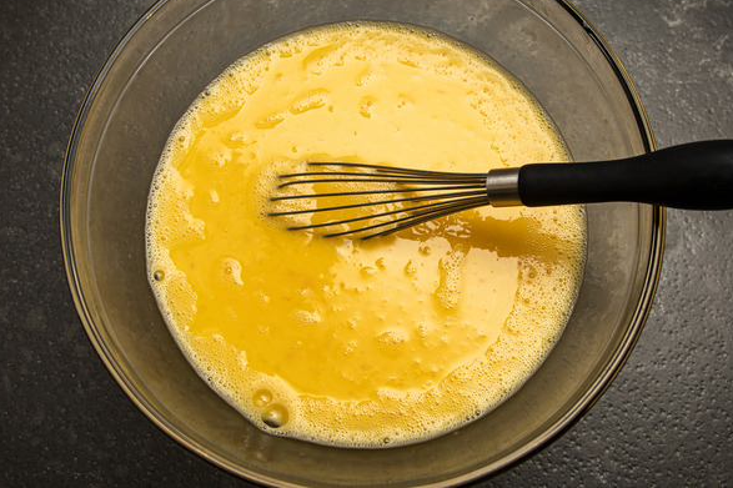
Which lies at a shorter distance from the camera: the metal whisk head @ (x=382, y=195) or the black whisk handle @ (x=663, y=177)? the black whisk handle
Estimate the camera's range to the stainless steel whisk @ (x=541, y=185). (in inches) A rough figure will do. 16 inches
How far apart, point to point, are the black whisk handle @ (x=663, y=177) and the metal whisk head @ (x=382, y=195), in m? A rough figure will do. 0.15 metres
